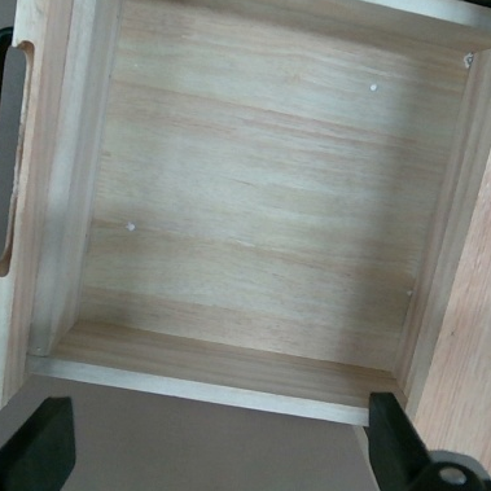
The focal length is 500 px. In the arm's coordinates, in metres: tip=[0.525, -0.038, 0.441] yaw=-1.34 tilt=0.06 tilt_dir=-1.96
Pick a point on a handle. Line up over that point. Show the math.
Handle: pixel (1, 39)
Going straight down, the gripper lands at: (223, 227)
Error right in the picture ≈ -0.131 m
Error up in the picture ≈ 0.133 m
Picture right, in the arm's axes = (cos(yaw), sin(yaw)) = (cos(-1.34), sin(-1.34)) = (0.229, -0.973)
Picture up, in the arm's axes = (-sin(yaw), cos(yaw)) = (0.973, 0.229)
Move = error right * picture right + error up * picture up = -0.131 * (0.229, -0.973) + 0.133 * (0.973, 0.229) = (0.099, 0.158) m
Goal = tip + move = (0.525, -0.038) + (0.099, 0.158) = (0.624, 0.120) m
Distance to move = sqrt(0.099^2 + 0.158^2) = 0.186 m
Lined up before moving (within 0.02 m)? 0.186 >= 0.02, so no
